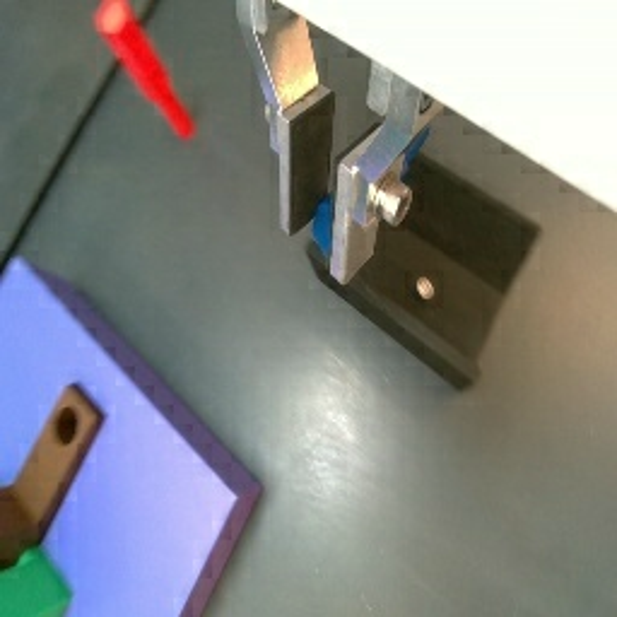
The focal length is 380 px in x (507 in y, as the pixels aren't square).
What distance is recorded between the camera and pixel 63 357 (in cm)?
26.6

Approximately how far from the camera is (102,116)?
1.220ft

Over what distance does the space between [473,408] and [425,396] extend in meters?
0.031

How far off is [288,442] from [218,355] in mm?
76

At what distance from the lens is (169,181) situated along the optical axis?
0.340 m

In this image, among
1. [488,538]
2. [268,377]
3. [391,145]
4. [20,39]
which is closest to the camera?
[391,145]

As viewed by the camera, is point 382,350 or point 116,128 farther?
point 116,128

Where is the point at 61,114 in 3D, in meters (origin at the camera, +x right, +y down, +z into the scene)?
(-0.231, -0.142, 0.359)

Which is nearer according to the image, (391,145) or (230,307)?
(391,145)

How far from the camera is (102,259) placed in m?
0.341

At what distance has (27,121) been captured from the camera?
34.8 cm

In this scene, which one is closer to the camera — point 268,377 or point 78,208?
point 268,377

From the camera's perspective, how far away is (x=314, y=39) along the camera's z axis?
334 mm

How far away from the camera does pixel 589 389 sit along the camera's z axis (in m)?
0.239

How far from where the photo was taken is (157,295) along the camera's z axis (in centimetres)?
32.1

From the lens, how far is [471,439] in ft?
0.817

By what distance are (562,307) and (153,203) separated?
0.330 meters

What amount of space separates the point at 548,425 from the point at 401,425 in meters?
0.092

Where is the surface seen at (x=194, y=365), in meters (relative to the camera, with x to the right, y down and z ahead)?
(-0.086, 0.032, 0.302)

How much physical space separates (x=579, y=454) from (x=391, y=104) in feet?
0.747

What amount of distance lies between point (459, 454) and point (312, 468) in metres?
0.100

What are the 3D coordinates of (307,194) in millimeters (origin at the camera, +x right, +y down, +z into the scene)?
(2, -34, 147)

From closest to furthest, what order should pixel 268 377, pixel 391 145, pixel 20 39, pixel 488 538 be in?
pixel 391 145, pixel 488 538, pixel 268 377, pixel 20 39
